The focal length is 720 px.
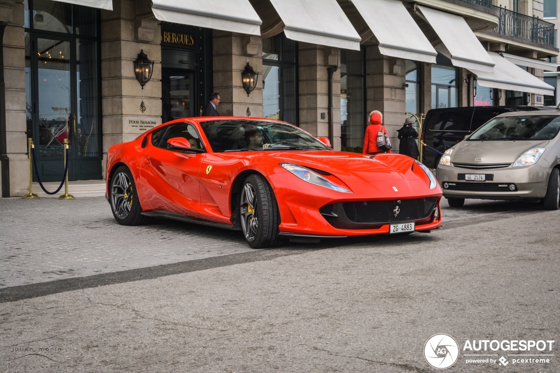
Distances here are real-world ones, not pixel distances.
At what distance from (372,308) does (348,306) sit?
165mm

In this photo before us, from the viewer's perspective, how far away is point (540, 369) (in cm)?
346

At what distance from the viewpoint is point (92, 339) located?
409cm

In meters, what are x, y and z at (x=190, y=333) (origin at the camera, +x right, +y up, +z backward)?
(-0.52, -0.85, -4.18)

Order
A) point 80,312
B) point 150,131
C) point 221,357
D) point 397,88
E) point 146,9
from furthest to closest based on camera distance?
1. point 397,88
2. point 146,9
3. point 150,131
4. point 80,312
5. point 221,357

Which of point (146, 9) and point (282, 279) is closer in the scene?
point (282, 279)

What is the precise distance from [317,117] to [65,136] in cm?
833

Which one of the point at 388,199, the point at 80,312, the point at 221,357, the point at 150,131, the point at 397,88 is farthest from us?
the point at 397,88

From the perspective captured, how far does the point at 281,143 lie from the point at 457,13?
19.3 meters

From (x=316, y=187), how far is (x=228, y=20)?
9035 millimetres

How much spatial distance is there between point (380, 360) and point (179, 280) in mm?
2529

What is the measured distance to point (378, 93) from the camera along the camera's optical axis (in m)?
25.0

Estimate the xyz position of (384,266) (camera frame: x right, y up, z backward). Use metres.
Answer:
(0.90, -0.69, -6.19)

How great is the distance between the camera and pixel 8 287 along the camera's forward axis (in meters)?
5.66

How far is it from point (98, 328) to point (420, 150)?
67.6 ft

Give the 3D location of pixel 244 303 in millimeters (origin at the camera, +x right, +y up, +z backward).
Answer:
(-243, -800, -4922)

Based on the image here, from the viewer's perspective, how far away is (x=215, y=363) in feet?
11.9

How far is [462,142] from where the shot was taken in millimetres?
12234

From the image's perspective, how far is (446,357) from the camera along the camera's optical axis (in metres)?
3.67

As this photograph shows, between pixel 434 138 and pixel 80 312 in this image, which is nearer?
pixel 80 312

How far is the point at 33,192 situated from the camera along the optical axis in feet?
47.7

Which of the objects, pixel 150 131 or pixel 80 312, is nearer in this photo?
pixel 80 312

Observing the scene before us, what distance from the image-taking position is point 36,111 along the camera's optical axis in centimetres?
1588
